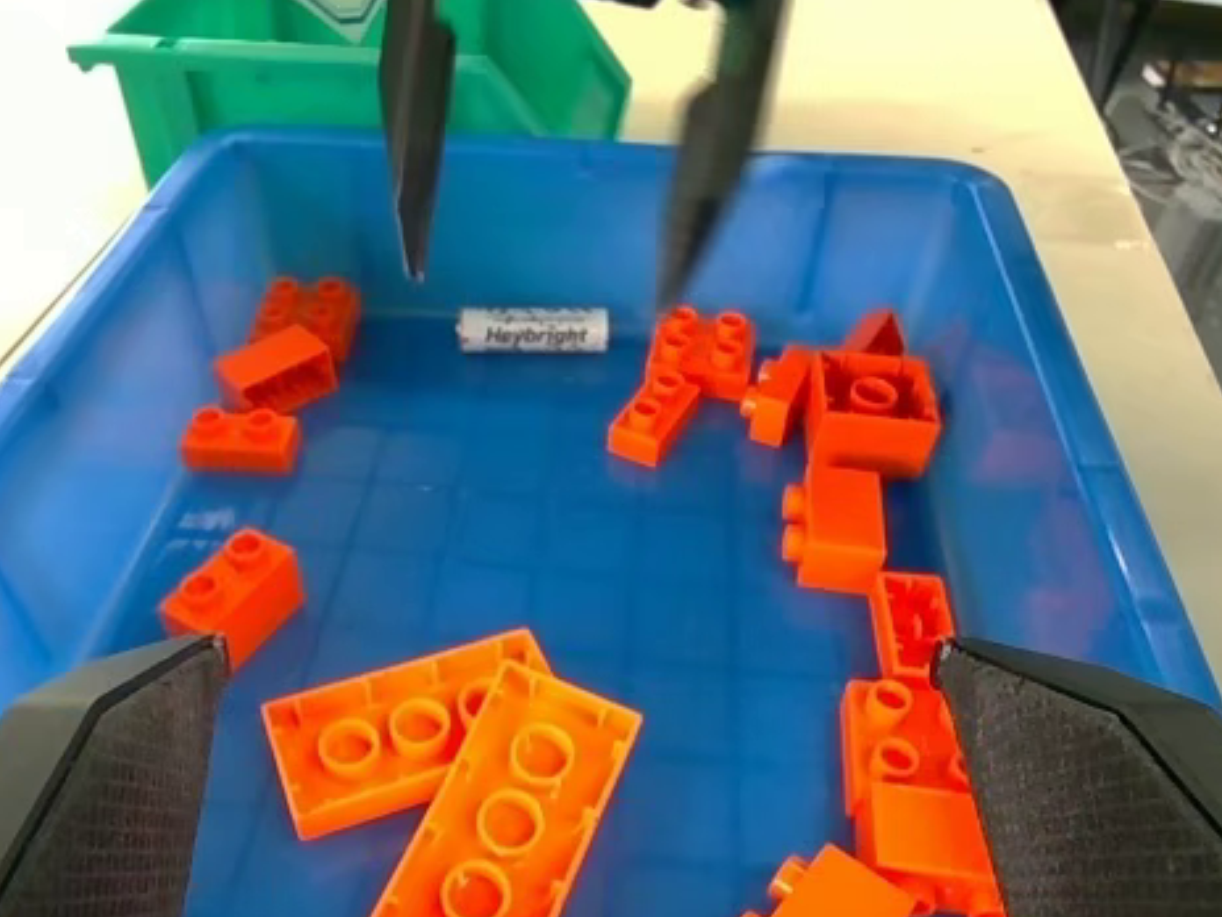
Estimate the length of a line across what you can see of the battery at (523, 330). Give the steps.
True size: about 4.6 cm
Edges: (456, 330), (607, 330)
Size in the image = 607 - 456 = 151 px
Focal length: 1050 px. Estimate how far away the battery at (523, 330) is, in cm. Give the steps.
Distance = focal length * true size / size in the image = 1050 * 4.6 / 151 = 32.0 cm
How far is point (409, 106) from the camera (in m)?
0.23
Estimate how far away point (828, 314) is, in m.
0.32
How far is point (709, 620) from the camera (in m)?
0.25
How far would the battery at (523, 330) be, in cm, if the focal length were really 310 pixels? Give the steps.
Distance = focal length * true size / size in the image = 310 * 4.6 / 151 = 9.4 cm
